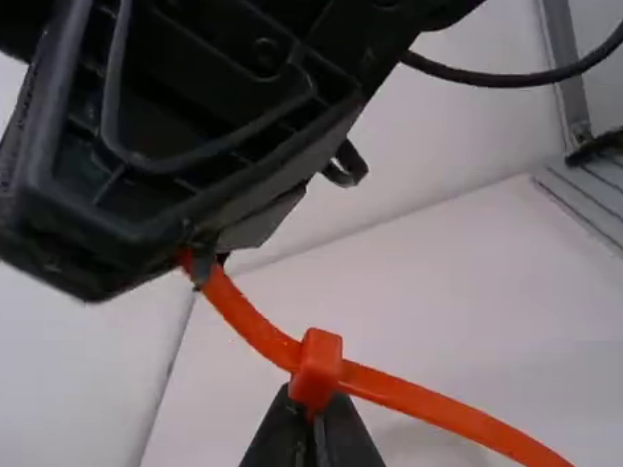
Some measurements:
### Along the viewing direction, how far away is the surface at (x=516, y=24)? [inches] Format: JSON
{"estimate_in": 33.4}

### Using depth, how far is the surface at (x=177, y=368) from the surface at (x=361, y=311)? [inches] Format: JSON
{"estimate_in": 12.2}

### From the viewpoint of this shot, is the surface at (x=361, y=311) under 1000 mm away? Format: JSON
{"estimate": true}

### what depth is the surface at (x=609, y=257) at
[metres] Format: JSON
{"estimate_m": 0.672}

